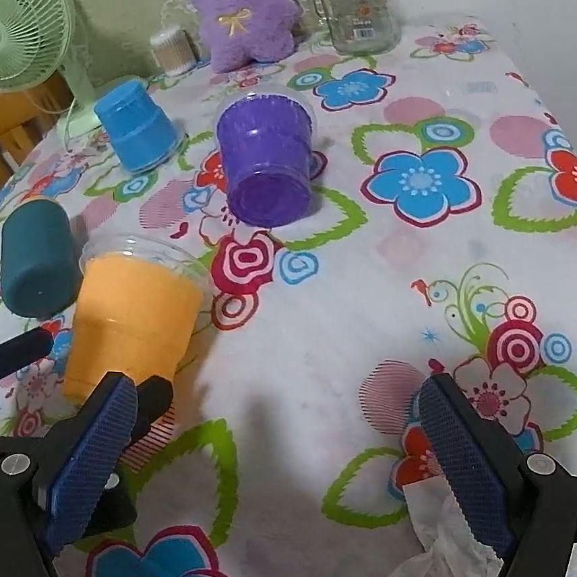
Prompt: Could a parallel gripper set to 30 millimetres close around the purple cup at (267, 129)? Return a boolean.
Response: False

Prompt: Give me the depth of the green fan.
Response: About 375 millimetres

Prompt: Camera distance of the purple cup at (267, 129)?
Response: About 255 millimetres

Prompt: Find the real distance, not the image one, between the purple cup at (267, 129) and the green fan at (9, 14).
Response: About 429 millimetres

